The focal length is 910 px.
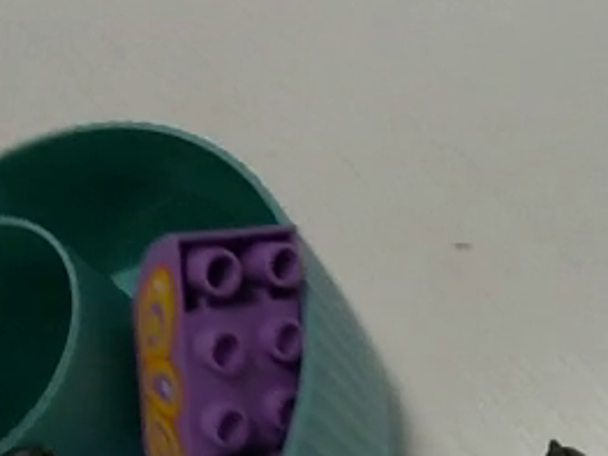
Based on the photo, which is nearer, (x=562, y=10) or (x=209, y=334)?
(x=209, y=334)

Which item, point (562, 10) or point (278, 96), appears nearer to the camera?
point (562, 10)

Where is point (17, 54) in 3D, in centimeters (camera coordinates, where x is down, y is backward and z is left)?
(-7.9, -44.2, 13.3)

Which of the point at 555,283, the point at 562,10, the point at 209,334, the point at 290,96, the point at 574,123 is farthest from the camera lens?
the point at 290,96

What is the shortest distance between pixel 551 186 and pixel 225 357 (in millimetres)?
156

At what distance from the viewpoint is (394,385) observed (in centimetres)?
28.6

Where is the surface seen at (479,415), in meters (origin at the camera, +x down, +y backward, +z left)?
(0.057, -0.270, -0.054)

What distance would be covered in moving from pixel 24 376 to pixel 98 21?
0.228m

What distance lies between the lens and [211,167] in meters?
0.243

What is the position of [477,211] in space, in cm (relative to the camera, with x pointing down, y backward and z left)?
(-0.5, -30.7, -5.8)

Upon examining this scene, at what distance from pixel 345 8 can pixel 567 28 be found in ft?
0.298

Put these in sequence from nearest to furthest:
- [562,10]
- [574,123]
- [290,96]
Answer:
[574,123]
[562,10]
[290,96]

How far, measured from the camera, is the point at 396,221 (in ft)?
1.040

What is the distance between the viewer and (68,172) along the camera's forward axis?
0.868 ft

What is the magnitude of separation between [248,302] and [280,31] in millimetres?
214

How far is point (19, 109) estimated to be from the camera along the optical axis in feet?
1.385

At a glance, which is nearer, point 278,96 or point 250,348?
point 250,348

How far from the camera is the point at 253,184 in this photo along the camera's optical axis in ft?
0.724

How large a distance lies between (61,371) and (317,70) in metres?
0.209

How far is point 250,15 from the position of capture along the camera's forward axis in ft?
1.298

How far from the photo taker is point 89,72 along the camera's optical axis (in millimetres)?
417

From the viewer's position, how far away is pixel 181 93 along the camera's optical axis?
388 mm

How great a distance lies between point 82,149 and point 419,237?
115 millimetres
